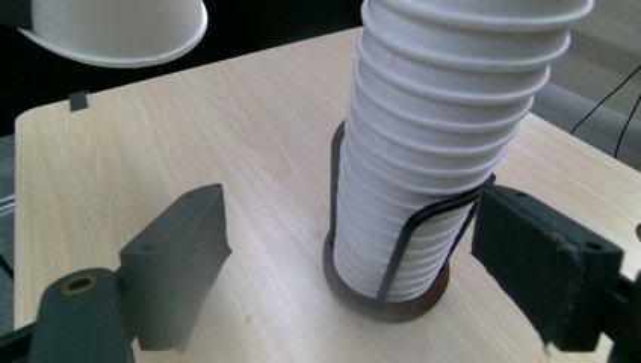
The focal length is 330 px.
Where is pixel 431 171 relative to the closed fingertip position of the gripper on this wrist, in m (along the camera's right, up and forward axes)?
(0.044, 0.013, 0.043)

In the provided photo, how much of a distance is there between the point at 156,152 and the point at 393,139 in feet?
1.055

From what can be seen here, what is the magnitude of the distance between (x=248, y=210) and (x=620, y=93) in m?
1.463

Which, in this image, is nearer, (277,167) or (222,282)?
(222,282)

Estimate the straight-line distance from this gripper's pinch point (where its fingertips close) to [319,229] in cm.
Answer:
20.3

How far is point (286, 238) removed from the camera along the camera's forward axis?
0.997 ft

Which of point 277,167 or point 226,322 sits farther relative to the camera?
point 277,167

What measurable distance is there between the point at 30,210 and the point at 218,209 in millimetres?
344

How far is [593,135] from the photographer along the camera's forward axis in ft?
4.252

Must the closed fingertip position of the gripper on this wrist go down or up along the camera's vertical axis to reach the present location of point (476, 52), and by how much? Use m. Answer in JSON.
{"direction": "up", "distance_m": 0.055}

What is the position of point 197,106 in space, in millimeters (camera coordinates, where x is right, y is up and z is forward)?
(-166, 103, 446)

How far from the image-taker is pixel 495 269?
90 mm

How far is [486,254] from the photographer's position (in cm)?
9.4

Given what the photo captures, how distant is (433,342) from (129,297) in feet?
0.784

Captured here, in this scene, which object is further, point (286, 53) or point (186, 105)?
point (286, 53)

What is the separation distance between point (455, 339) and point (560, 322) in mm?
204

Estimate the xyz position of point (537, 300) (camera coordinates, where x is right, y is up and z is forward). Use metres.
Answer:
(0.051, -0.027, 0.076)

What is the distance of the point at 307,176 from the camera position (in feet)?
1.178

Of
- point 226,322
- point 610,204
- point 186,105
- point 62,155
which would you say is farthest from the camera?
point 186,105

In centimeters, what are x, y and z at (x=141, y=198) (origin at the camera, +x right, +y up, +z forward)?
(-18.1, -1.7, 33.3)

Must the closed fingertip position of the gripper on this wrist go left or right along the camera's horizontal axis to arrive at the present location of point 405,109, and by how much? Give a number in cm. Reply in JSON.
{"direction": "right", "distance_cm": 2.9}

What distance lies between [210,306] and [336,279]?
102 mm

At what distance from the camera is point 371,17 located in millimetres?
137

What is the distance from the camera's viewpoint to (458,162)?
153 mm

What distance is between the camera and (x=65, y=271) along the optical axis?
10.82 inches

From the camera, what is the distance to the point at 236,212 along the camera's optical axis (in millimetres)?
323

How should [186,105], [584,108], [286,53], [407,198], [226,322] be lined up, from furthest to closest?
1. [584,108]
2. [286,53]
3. [186,105]
4. [226,322]
5. [407,198]
